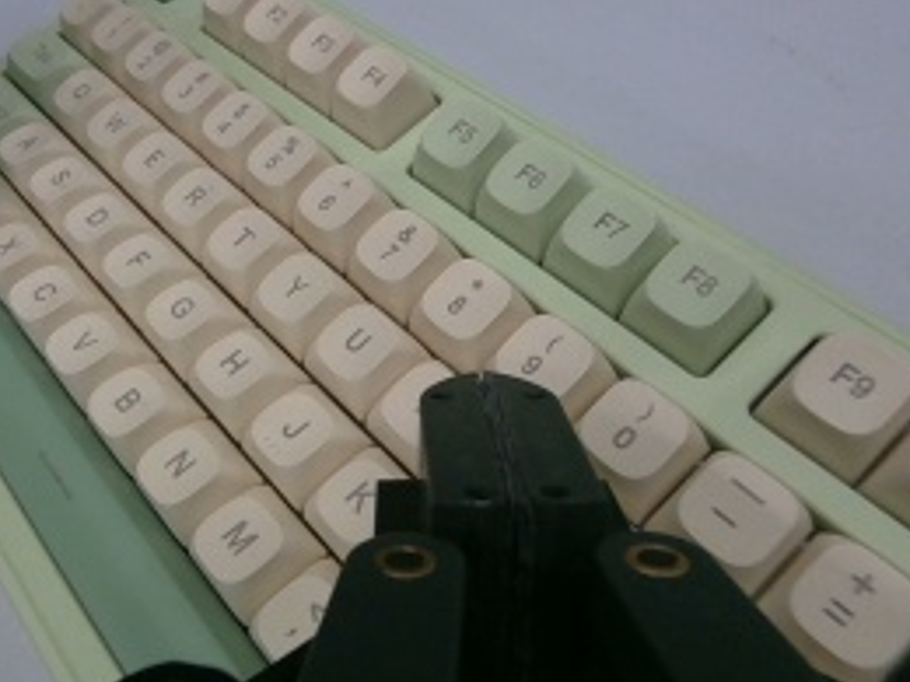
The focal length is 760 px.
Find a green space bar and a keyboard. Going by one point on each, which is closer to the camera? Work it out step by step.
Green space bar: pixel (155, 610), depth ≈ 12.2 cm
Keyboard: pixel (229, 225), depth ≈ 15.9 cm
Depths: 12.2 < 15.9
Closer: green space bar
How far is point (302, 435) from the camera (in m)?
0.13
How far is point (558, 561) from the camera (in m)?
0.07
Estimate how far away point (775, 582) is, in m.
0.11
